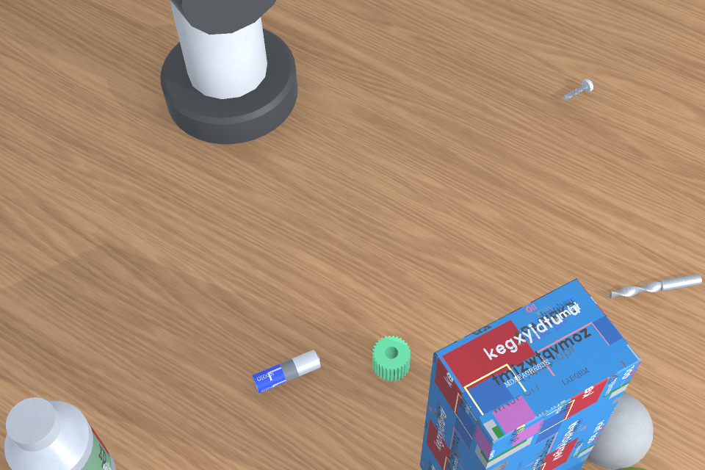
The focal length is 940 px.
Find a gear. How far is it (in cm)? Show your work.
Pixel: (388, 352)
Edge pixels: (391, 337), (391, 381)
Size in pixels = 381 - 337 = 44 px
True size: about 3.2 cm
Distance = focal length * true size / size in pixels = 940 * 3.2 / 44 = 68.4 cm
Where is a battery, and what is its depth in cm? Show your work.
Pixel: (286, 371)
Edge pixels: (255, 384), (319, 357)
Size in pixels = sqrt((319 - 255)^2 + (384 - 357)^2) = 69 px
True size: about 5.1 cm
Distance = focal length * true size / size in pixels = 940 * 5.1 / 69 = 69.5 cm
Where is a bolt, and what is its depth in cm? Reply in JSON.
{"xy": [584, 87], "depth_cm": 84.5}
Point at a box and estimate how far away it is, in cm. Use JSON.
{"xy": [527, 388], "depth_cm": 50.0}
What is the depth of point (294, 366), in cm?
69.6
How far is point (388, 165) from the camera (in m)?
0.812
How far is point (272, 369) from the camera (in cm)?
69.6
